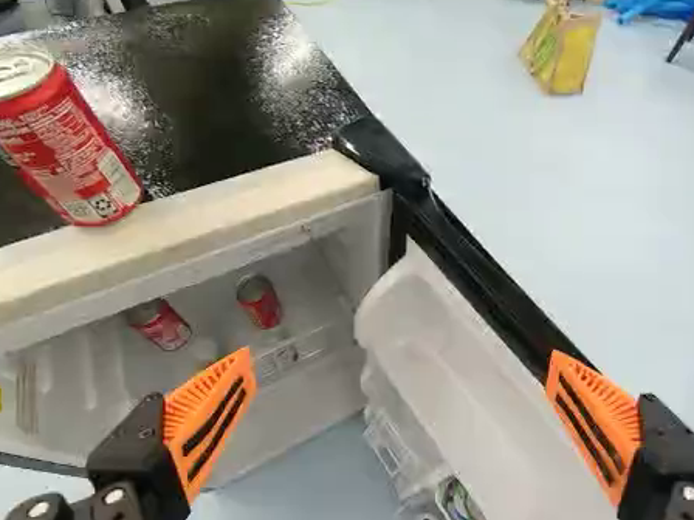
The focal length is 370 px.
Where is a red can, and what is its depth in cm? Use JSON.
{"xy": [53, 140], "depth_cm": 21.1}
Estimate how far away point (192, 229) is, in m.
0.276
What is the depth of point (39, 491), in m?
0.815
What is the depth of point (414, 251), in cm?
32.9
